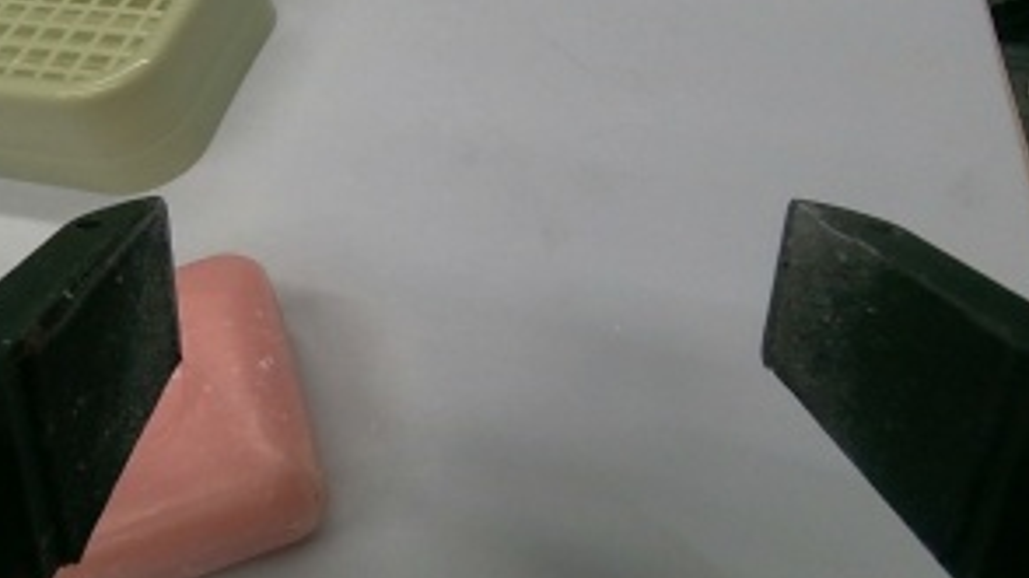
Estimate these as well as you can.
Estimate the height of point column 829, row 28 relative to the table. Its height is 0.0cm.
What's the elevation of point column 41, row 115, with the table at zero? It's 2.6cm up.
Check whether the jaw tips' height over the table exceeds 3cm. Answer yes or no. yes
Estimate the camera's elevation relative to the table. It's 14.6cm up.
